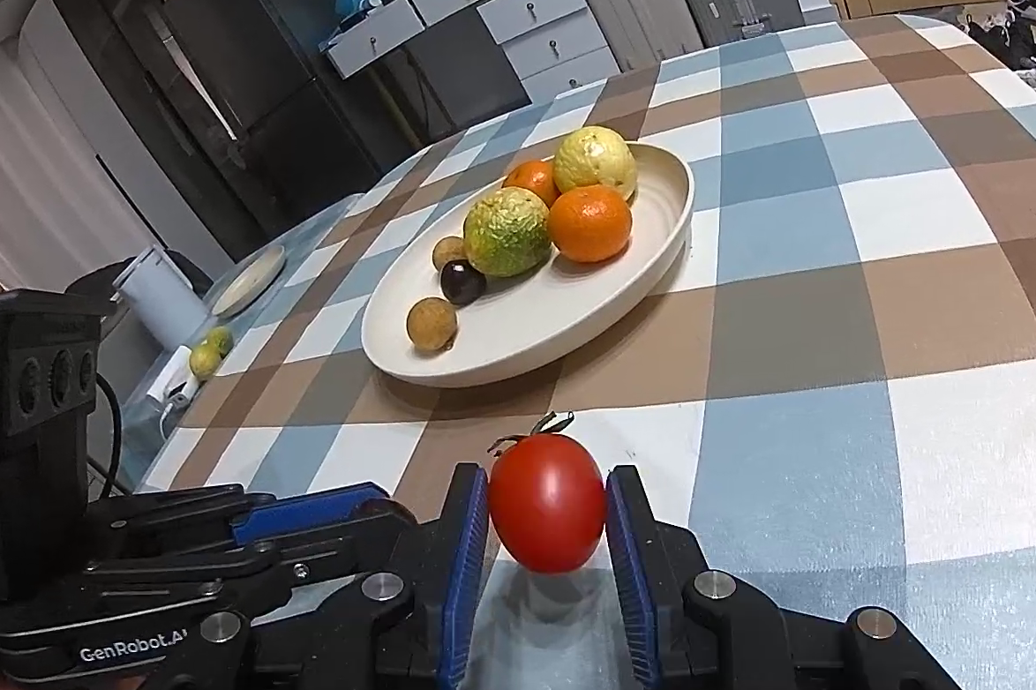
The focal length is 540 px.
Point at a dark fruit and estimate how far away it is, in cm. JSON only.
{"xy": [462, 285], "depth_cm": 29.9}
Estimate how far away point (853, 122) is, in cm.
27.4
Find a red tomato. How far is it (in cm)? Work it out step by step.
Pixel: (545, 483)
Edges: (547, 433), (547, 573)
Size in the image = 573 - 433 = 140 px
Physical size ~ 3.3 cm
Depth = focal length * physical size / size in the image = 540 * 3.3 / 140 = 12.7 cm
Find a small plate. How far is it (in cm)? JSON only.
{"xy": [536, 317], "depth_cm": 27.0}
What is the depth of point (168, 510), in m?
0.168
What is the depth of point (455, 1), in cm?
155.6
